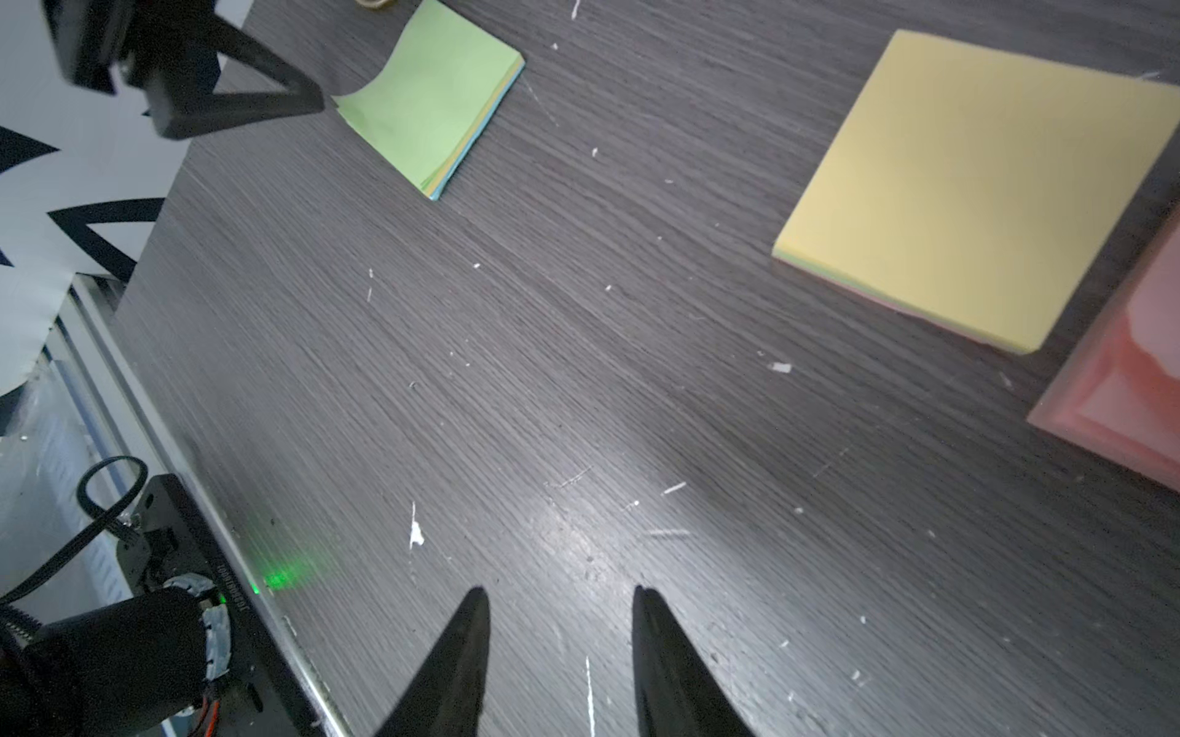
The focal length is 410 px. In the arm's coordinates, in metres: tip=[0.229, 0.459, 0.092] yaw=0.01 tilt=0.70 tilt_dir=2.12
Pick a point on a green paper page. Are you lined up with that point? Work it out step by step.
Green paper page: at (415, 111)
Where the gripper would land, going straight down: (645, 534)
Error right in the image ~ -0.118 m
Error up in the image ~ 0.194 m
Image right, in the arm's axes = (cos(yaw), sin(yaw)) = (cos(0.01), sin(0.01)) = (1.000, 0.010)
Image up, in the arm's axes = (-sin(yaw), cos(yaw)) = (-0.010, 1.000)
Move = error right * image right + error up * image up = -0.118 * (1.000, 0.010) + 0.194 * (-0.010, 1.000) = (-0.120, 0.193) m
New position = tip + move = (0.229, 0.459) + (-0.120, 0.193) = (0.109, 0.652) m
Distance to move = sqrt((-0.120)**2 + 0.193**2) = 0.227 m
Lined up (within 0.02 m)? 0.227 >= 0.02, so no
